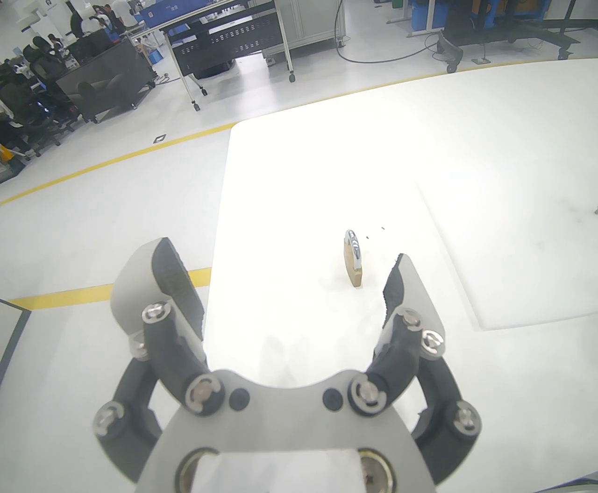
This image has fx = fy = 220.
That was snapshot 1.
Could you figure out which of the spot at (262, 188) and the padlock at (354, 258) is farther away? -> The spot at (262, 188)
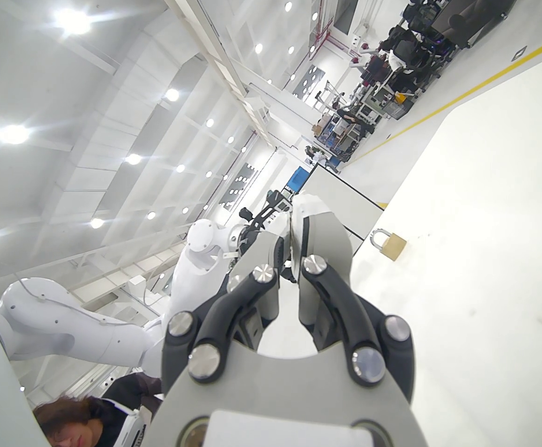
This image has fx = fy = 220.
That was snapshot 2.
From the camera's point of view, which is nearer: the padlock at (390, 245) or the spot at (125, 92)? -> The padlock at (390, 245)
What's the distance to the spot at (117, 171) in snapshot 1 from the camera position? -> 211.5 cm
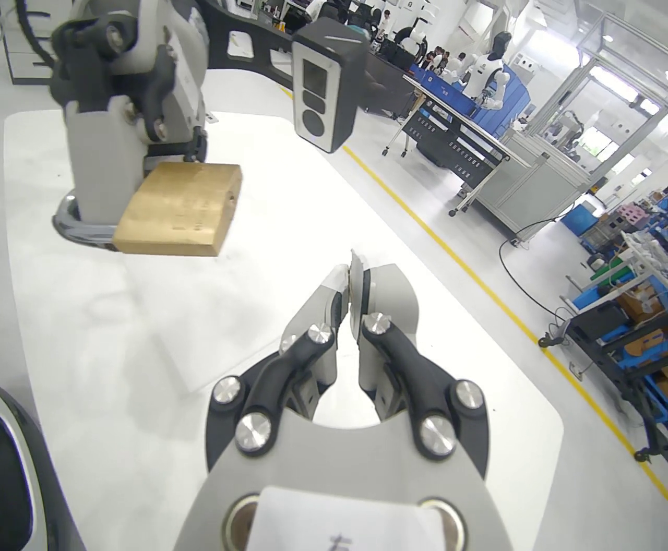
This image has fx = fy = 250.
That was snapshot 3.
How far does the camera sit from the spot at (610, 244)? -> 363.1 cm
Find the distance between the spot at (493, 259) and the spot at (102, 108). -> 274.1 cm
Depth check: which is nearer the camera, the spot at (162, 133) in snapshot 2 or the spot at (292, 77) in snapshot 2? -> The spot at (162, 133) in snapshot 2
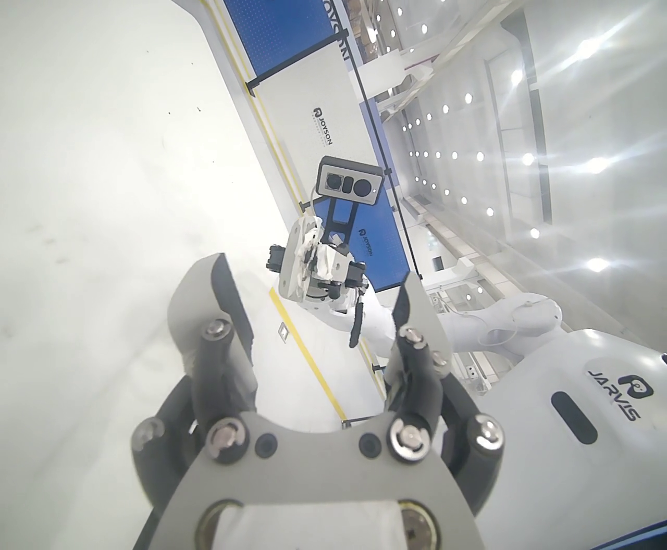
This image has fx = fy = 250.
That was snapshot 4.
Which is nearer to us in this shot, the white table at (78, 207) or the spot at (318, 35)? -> The white table at (78, 207)
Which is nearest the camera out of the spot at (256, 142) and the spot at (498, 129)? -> The spot at (256, 142)
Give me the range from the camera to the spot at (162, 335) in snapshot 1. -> 8.0 cm
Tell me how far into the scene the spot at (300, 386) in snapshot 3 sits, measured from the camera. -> 8.0 cm
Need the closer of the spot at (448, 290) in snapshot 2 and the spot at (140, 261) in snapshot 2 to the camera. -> The spot at (448, 290) in snapshot 2
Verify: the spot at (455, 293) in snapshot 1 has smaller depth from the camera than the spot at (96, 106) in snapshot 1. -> Yes
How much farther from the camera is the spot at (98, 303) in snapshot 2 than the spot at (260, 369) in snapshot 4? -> 307.7 cm
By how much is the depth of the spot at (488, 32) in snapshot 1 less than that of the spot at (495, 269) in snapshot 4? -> 447.7 cm
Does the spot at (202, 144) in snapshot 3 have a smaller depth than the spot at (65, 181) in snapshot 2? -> Yes
